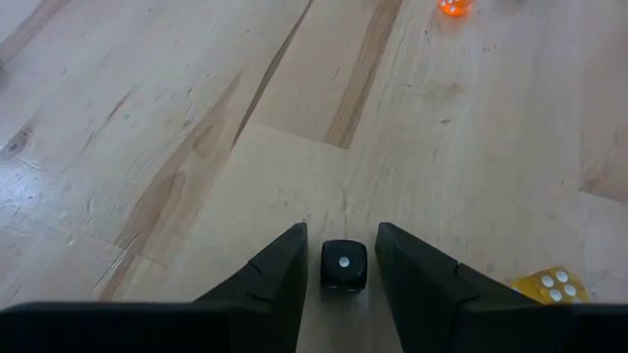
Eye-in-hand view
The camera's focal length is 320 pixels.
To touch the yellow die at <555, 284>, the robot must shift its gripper six centimetres to the right, one centimetre down and two centimetres back.
